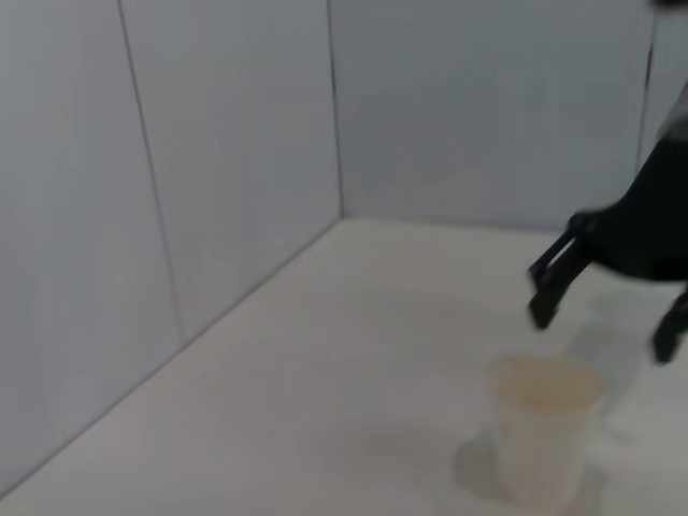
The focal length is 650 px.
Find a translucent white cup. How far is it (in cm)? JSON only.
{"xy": [545, 397], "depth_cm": 45.3}
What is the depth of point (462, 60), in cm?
84.4
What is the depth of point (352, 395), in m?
0.58
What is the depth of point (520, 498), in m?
0.44
